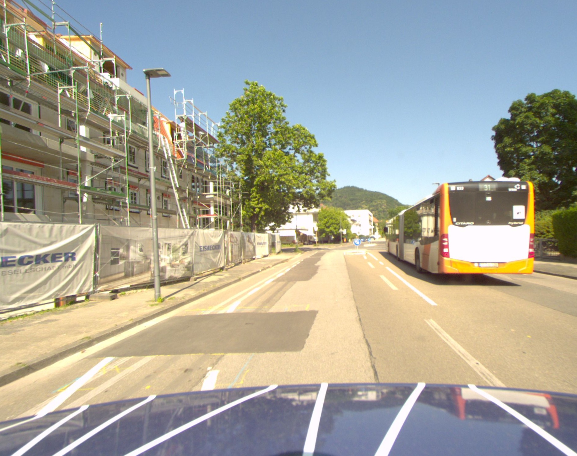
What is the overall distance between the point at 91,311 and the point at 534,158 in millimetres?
27879

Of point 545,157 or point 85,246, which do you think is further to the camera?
point 545,157

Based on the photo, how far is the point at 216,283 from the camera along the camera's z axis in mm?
11359

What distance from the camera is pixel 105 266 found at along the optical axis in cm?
847

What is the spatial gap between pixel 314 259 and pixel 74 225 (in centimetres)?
1422

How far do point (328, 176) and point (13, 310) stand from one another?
95.5 ft

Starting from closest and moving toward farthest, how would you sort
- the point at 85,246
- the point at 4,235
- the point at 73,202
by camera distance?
the point at 4,235 < the point at 85,246 < the point at 73,202

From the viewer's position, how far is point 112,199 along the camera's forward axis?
566 inches

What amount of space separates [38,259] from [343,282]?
8.04 metres

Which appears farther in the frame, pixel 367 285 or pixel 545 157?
pixel 545 157

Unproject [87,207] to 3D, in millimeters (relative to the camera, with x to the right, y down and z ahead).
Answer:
(-8769, -875, 14116)

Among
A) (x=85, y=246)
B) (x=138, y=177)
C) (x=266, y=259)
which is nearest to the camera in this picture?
(x=85, y=246)

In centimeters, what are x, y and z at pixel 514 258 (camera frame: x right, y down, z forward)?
(580, 77, 661)

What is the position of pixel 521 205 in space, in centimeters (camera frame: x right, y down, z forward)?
(593, -56, 661)

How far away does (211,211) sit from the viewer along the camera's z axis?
31.3 meters

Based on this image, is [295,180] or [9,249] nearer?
[9,249]

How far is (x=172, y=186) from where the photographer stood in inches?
890

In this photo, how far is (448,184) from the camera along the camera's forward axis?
7218 millimetres

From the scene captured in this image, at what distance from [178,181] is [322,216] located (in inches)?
1591

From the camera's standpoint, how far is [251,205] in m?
31.0

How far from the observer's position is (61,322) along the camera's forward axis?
6650mm

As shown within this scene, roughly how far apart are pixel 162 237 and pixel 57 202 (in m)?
8.25

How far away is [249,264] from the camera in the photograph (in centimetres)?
1877
